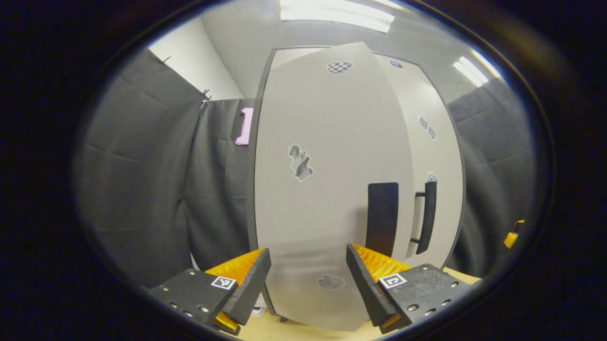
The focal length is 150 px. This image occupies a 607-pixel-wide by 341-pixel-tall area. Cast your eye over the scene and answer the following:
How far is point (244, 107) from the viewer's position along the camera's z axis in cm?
100.9

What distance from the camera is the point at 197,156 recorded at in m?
0.820

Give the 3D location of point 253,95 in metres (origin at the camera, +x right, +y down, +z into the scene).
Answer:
(-1.031, -1.780, 2.559)

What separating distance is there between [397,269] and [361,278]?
0.029 metres

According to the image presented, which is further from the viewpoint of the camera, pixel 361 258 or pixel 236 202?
pixel 236 202

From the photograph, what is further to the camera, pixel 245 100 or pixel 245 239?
pixel 245 100

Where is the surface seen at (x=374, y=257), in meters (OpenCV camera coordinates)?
(0.062, 0.085, 0.104)

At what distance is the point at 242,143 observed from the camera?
94.6cm

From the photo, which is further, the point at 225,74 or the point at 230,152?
the point at 225,74

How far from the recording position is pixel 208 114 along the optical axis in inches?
35.49

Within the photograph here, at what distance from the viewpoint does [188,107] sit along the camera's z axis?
29.08 inches

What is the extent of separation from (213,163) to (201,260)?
0.766 metres

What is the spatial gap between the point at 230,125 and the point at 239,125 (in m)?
0.068

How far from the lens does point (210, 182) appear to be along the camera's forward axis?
821 millimetres

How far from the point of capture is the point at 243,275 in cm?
8.0

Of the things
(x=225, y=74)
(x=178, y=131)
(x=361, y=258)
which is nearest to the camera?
(x=361, y=258)

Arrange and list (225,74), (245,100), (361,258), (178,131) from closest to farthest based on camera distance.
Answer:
(361,258)
(178,131)
(245,100)
(225,74)

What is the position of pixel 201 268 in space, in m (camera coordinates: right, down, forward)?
(-0.704, 0.742, 0.643)

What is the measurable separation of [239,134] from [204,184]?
0.458 metres

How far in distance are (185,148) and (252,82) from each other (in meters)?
2.193

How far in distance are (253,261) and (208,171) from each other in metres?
0.923

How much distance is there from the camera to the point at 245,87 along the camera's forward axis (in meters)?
2.272

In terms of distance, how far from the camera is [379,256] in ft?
0.341
